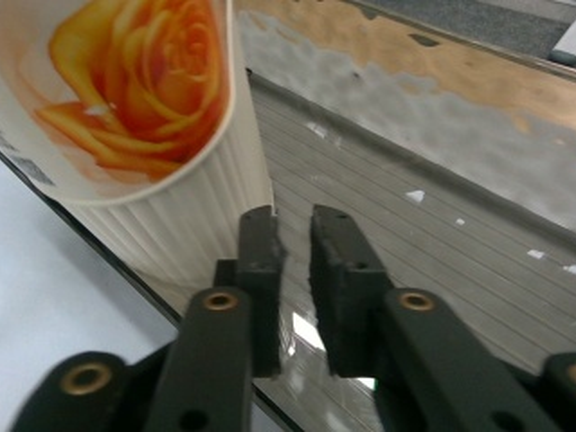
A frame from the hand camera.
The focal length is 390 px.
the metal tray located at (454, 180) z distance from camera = 21.3 cm
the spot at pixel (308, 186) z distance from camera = 21.9 cm
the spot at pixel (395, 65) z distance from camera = 18.9 cm
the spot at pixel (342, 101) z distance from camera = 23.3 cm
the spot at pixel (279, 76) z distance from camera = 25.4 cm
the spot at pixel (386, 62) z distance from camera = 19.1 cm
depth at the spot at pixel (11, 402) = 17.2 cm
